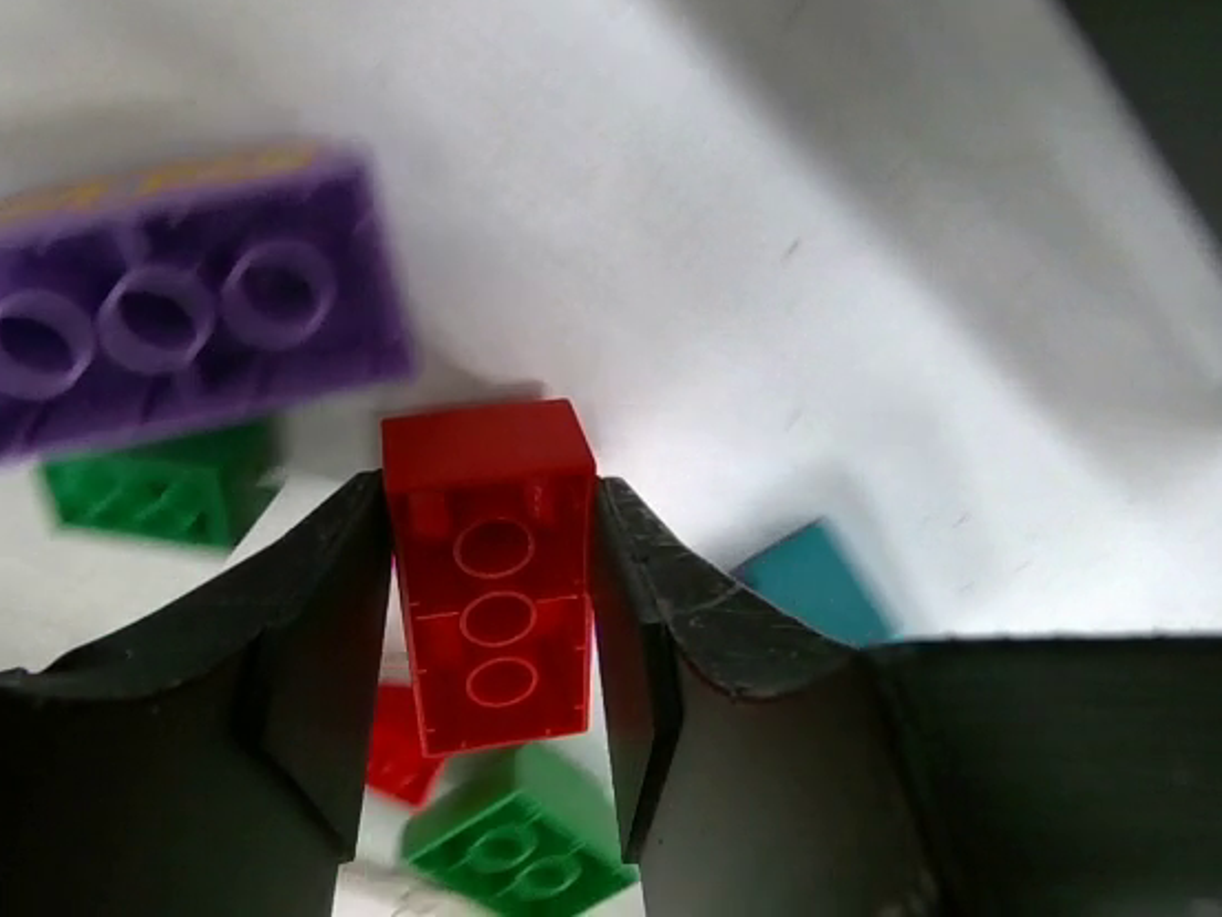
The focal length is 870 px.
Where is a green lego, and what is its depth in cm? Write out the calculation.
Position in the image: (188, 491)
Opposite edges: (58, 520), (273, 479)
Size in the image = sqrt((273 - 58)^2 + (520 - 479)^2) = 219 px
Actual size ≈ 3.4 cm
Distance from the camera = focal length * actual size / size in the image = 870 * 3.4 / 219 = 13.5 cm
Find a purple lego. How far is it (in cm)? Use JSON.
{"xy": [173, 299], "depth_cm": 11.4}
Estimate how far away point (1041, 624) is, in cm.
20.3
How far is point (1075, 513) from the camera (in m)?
0.186
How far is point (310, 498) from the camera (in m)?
0.156
